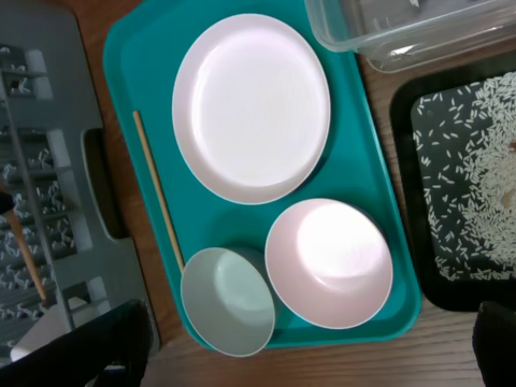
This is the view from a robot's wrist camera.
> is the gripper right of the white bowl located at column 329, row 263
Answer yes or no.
No
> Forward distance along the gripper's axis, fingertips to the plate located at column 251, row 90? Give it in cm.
29.8 cm
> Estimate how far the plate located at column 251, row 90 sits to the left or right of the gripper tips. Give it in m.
0.064 m to the left
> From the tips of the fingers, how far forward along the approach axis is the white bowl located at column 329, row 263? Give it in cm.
21.9 cm
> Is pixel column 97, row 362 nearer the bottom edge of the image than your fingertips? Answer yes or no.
Yes
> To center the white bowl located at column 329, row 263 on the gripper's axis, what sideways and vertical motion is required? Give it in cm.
1.7 cm to the right / 14.1 cm down
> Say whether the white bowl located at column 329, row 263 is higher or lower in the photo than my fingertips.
Higher
